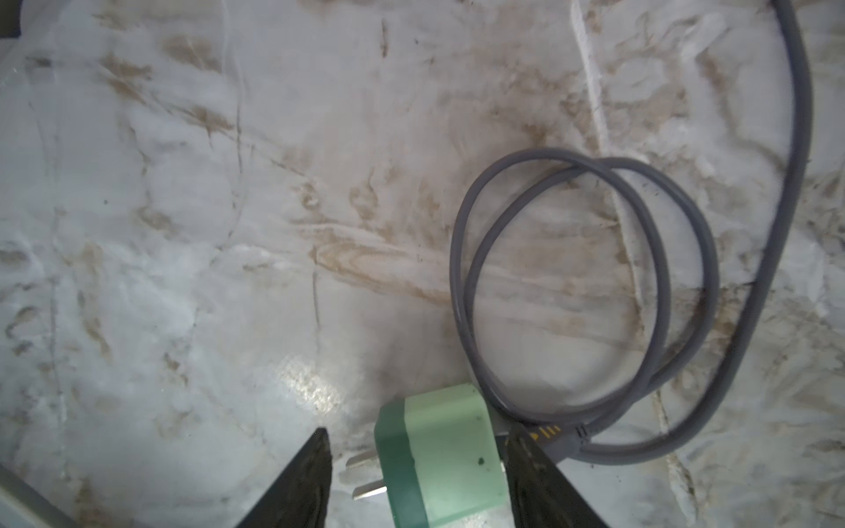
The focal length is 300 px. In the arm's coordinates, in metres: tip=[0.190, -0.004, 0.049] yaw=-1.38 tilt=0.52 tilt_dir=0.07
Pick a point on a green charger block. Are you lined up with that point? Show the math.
Green charger block: pixel (435, 442)
Going straight down, the gripper lands at: (415, 428)
Error right in the picture ≈ 0.007 m
Error up in the picture ≈ -0.005 m
Picture right, in the arm's axes = (cos(yaw), sin(yaw)) = (cos(-1.38), sin(-1.38)) = (0.190, -0.982)
Picture up, in the arm's axes = (-sin(yaw), cos(yaw)) = (0.982, 0.190)
Move = error right × picture right + error up × picture up = 0.007 × (0.190, -0.982) + (-0.005) × (0.982, 0.190) = (-0.004, -0.008) m
New position = tip + move = (0.190, -0.004) + (-0.004, -0.008) = (0.186, -0.012) m
Distance to move = √((-0.004)² + (-0.008)²) = 0.009 m
Lined up (within 0.02 m)? 0.009 < 0.02, so yes
